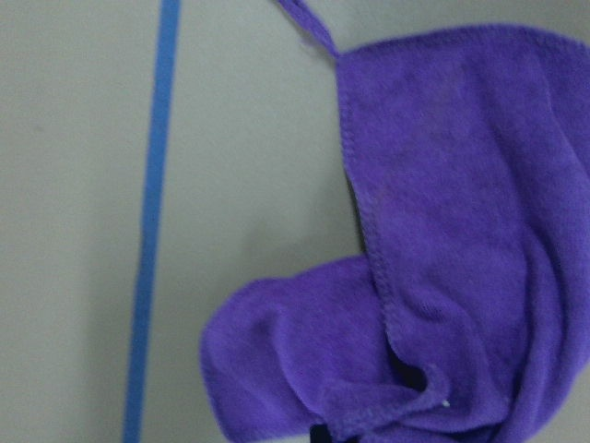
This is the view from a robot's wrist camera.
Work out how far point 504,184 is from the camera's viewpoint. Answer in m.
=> 0.191 m
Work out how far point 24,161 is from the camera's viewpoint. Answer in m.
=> 0.219 m
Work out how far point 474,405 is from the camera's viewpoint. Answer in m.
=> 0.176 m
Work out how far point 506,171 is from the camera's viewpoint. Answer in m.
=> 0.191 m
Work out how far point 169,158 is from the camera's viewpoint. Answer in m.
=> 0.211 m
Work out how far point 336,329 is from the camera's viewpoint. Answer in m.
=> 0.194 m
